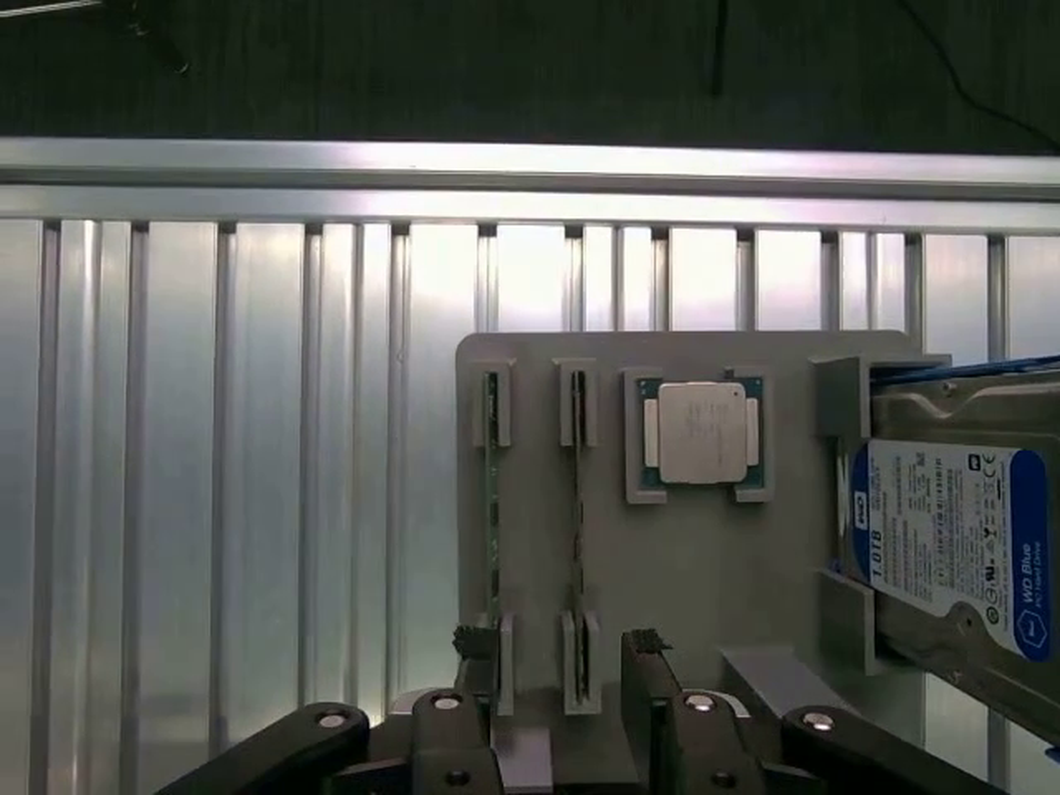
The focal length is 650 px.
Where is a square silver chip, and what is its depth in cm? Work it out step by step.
Pixel: (701, 413)
Edges: (701, 384), (704, 485)
Size in the image = sqrt((704 - 701)^2 + (485 - 384)^2) = 101 px
True size ≈ 4.3 cm
Depth = focal length * true size / size in the image = 650 * 4.3 / 101 = 27.7 cm
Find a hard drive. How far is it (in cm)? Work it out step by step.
Pixel: (951, 534)
Edges: (951, 368), (951, 683)
Size in the image = 683 - 368 = 315 px
True size ≈ 10.4 cm
Depth = focal length * true size / size in the image = 650 * 10.4 / 315 = 21.5 cm
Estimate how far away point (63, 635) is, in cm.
29.2
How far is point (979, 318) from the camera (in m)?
0.30
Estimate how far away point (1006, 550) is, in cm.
18.9
